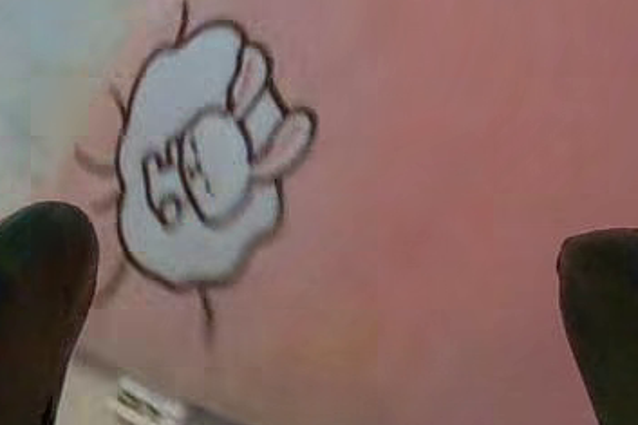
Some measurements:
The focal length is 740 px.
What distance separates the little white cartoon sheep from the camera (cm)? Digits only.
Answer: 22.3
